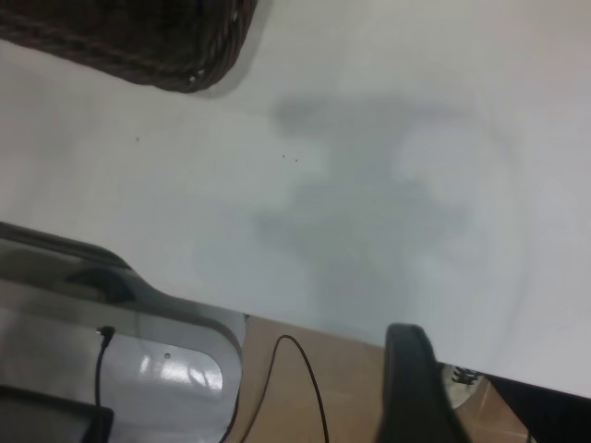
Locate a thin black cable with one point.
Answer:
(316, 387)

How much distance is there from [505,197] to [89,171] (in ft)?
1.036

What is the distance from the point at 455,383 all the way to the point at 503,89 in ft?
3.533

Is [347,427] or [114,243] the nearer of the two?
[114,243]

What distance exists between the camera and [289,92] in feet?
1.359

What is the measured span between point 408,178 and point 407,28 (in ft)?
0.359

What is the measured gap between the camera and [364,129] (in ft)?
1.384

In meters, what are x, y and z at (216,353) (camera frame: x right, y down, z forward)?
(-0.102, 0.177, 0.780)

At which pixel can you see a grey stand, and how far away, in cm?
(175, 360), 76.8 cm

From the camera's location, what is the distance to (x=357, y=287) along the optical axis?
0.444 metres

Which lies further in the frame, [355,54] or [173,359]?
[173,359]

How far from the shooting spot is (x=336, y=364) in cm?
148.6

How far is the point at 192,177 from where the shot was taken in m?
0.421

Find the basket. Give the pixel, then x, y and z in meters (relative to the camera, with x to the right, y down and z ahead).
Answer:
(138, 46), at (-0.084, -0.100, 0.315)

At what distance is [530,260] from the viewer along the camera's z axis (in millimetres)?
448

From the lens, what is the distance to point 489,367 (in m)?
0.462

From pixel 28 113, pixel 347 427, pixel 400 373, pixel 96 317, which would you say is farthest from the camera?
pixel 347 427

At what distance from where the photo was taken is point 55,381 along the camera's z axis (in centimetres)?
76.1

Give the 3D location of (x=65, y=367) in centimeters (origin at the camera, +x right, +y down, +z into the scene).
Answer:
(-30.1, 19.0, 75.8)

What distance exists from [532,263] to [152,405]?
55.4 cm
